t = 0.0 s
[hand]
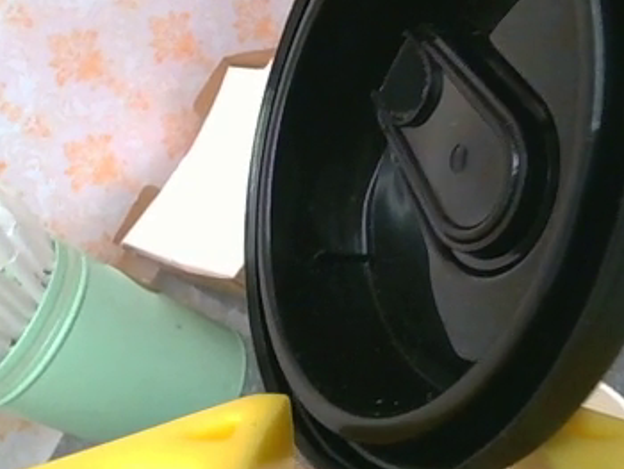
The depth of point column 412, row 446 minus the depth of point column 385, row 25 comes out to -3.5 centimeters.
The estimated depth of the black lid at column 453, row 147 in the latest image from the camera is 10.1 centimeters.
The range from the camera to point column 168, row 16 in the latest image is 68.6 centimeters.
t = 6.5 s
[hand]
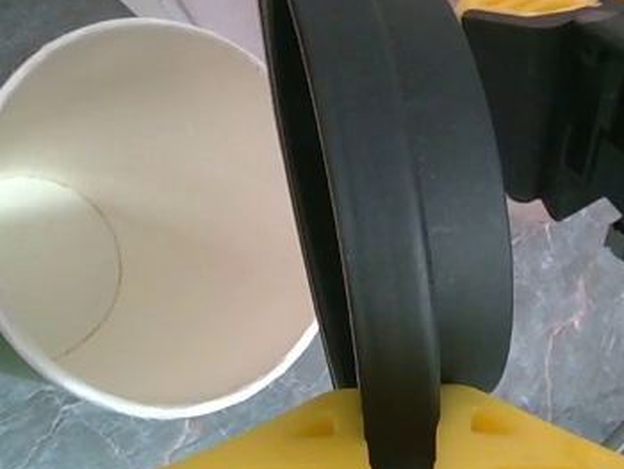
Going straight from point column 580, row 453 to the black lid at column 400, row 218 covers 3.1 centimeters.
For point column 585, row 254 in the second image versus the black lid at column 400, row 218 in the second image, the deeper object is point column 585, row 254 in the second image.
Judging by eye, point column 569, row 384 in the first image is 6.3 centimeters from the camera.
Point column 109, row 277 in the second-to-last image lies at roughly 47.2 centimeters from the camera.
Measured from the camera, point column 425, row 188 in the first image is 10.7 centimeters away.
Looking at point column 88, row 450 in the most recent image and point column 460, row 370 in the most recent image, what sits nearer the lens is point column 460, row 370 in the most recent image.
